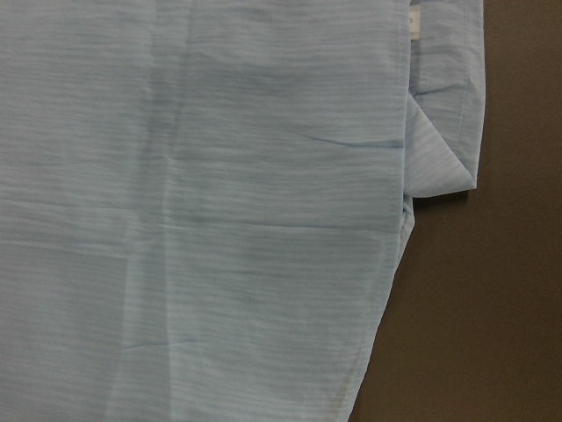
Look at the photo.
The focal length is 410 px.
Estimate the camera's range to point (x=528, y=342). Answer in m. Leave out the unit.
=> 0.239
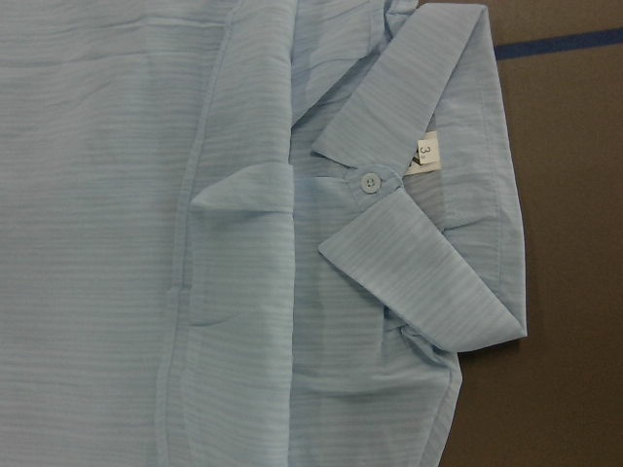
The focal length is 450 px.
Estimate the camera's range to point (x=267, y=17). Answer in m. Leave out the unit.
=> 0.312
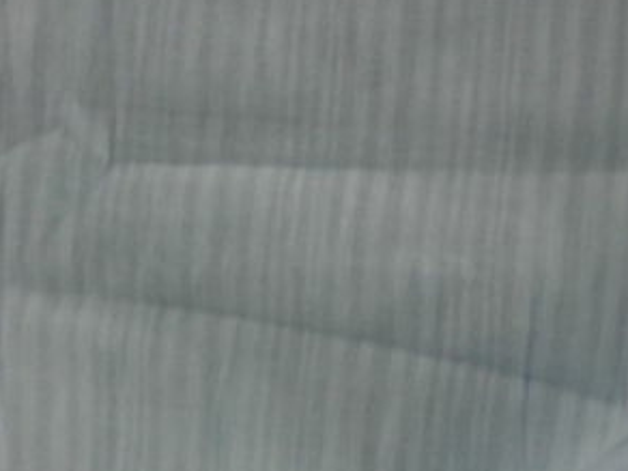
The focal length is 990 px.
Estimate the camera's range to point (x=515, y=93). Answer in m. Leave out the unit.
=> 0.182
